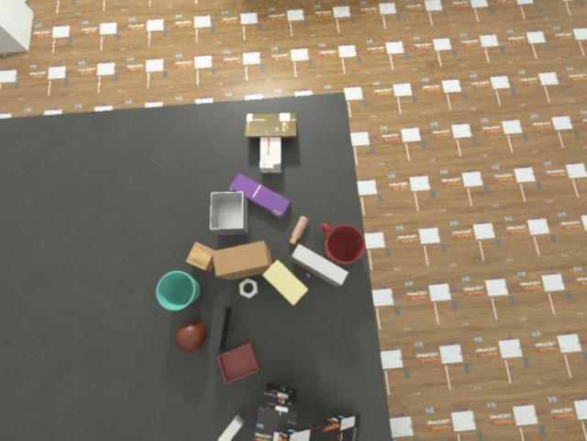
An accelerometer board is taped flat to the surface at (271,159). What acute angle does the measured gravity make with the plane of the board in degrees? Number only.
90
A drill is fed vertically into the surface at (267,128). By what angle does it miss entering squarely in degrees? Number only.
24
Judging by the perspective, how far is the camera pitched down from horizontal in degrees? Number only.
77
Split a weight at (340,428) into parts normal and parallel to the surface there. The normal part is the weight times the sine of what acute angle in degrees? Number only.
41
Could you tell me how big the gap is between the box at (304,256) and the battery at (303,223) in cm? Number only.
1.0
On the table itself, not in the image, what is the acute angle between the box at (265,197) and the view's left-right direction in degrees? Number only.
30
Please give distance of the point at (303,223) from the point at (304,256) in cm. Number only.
11.4
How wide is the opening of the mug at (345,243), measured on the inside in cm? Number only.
8.0
